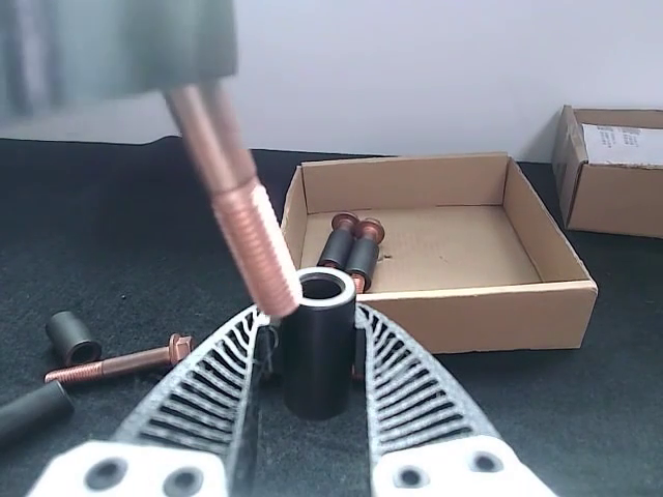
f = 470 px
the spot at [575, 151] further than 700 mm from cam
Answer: no
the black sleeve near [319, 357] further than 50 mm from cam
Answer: yes
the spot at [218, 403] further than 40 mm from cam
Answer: yes
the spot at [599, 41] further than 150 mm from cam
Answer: yes
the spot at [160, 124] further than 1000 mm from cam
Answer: no
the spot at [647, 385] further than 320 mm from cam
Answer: no
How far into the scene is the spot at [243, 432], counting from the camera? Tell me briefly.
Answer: About 89 mm from the camera.
